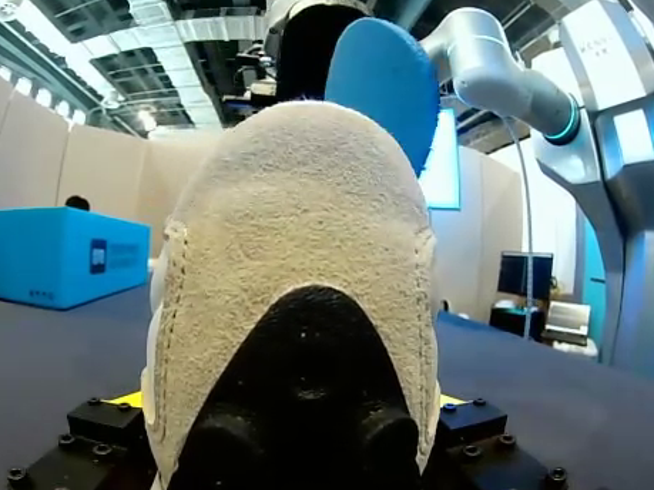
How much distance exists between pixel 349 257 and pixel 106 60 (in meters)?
6.349

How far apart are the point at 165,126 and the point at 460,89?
6765mm

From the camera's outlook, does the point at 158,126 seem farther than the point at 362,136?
Yes

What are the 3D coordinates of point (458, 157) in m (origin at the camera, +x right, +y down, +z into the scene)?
(0.808, -0.541, 1.671)

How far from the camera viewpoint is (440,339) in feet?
1.142

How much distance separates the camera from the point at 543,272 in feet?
6.548

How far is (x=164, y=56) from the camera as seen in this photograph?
12.697 feet

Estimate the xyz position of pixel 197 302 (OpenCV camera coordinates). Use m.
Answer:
(-0.027, 0.012, 0.057)

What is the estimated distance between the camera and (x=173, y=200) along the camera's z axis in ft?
7.817

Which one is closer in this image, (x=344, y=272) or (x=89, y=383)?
(x=344, y=272)

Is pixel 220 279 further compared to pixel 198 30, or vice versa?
pixel 198 30

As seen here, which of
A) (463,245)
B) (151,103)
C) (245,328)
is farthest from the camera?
(151,103)

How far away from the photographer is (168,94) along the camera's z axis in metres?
5.183

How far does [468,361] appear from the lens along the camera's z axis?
0.267m

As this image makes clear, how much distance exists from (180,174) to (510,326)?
3048 millimetres

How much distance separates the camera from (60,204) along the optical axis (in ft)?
5.601

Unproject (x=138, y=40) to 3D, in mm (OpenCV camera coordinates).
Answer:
(-2808, -3389, 3279)

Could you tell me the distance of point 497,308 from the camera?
218.0cm

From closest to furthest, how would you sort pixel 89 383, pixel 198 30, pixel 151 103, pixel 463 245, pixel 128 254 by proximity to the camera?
1. pixel 89 383
2. pixel 128 254
3. pixel 463 245
4. pixel 198 30
5. pixel 151 103

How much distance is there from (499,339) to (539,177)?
3334 mm

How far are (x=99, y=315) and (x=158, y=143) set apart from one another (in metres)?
2.670

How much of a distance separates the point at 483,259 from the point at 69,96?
281.90 inches

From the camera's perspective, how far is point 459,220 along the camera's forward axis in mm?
2303
